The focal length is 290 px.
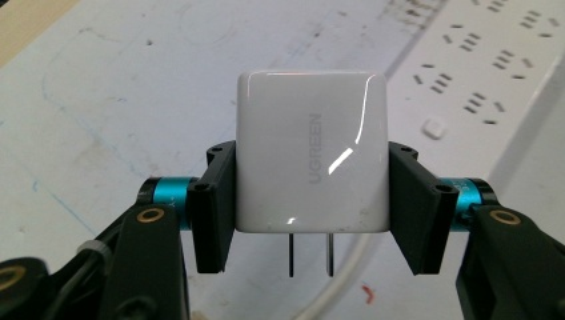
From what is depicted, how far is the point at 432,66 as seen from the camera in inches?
8.04

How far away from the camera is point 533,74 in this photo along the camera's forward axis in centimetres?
19.8

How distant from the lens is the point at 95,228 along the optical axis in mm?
213

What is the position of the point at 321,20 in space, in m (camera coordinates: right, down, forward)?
(0.035, -0.124, 0.256)

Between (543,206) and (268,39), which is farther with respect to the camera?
(268,39)

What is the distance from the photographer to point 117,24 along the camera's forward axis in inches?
10.53

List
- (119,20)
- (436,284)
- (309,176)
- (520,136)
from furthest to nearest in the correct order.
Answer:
(119,20)
(520,136)
(436,284)
(309,176)

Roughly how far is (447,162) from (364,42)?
0.125 m

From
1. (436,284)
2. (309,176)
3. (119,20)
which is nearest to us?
(309,176)

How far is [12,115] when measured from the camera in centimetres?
24.5

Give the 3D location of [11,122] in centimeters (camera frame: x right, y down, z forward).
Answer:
(-23.0, -3.2, 24.3)

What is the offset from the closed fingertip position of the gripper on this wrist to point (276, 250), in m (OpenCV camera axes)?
(-0.014, 0.061, 0.090)

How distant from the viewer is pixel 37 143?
236mm

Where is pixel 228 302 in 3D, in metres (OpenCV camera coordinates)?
(-0.036, 0.095, 0.194)

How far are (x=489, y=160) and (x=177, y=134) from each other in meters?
0.222

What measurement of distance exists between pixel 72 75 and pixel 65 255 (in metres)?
0.154

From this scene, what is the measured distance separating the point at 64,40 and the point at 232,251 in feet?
0.817

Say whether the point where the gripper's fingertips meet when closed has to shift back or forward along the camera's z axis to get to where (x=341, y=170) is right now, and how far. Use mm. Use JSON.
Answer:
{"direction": "back", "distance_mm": 34}

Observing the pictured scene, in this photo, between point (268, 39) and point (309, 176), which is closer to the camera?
point (309, 176)

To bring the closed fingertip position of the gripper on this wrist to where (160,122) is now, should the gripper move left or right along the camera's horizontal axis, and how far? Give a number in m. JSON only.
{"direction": "left", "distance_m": 0.110}

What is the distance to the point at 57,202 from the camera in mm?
221

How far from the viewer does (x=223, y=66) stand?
0.248 meters

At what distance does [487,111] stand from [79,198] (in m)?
0.301

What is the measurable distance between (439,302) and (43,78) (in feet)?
1.186

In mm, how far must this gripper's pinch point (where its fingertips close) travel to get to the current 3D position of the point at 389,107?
112

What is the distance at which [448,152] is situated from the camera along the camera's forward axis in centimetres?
18.5

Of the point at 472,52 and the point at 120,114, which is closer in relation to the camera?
the point at 472,52
